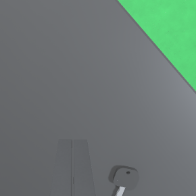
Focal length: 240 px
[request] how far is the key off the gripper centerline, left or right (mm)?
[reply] right by 58
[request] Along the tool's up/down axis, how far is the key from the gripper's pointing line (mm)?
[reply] down by 125
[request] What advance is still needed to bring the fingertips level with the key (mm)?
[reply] 116
